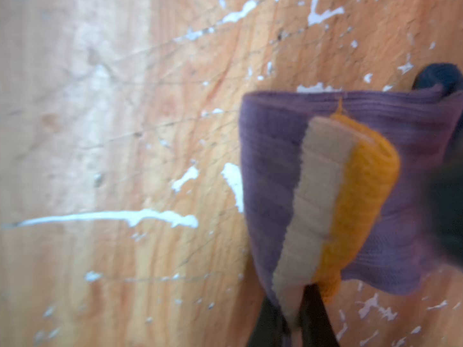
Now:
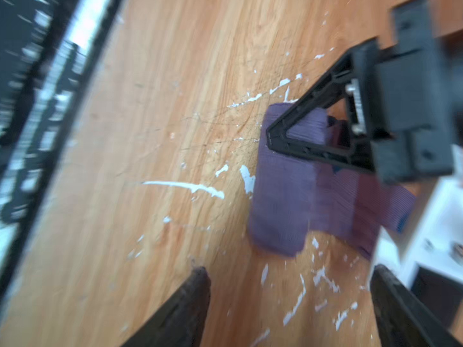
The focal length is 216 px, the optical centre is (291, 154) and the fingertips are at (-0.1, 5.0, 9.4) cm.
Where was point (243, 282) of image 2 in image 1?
[249, 335]
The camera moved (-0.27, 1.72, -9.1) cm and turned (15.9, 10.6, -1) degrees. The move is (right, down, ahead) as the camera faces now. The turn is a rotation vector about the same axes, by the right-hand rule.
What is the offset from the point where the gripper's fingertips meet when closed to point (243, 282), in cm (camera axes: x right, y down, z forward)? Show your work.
In image 1: (249, 335)
Lens distortion: small
Corrected for the turn = (249, 335) rotated by (-15.9, -10.6, 1) degrees = (174, 493)
Disparity in y = 493 - 282 = 211 px
Pixels from centre = 493 - 154 = 339 px
Depth = (focal length · move down - pixels from centre · move ahead) / disparity = (216 · 1.72 - 339 · (-9.1)) / 211 = (371.52 - (-3084.9)) / 211 = 3456.42 / 211 = 16.4 cm
Right of the camera ≈ -3.6 cm
Down from the camera ≈ 9.2 cm
From the fingertips = (right, down, depth) - fingertips = (-3.6, 9.2, 16.4) - (-0.1, 5.0, 9.4) = (-3.5, 4.2, 7.0) cm
Between the fingers? no
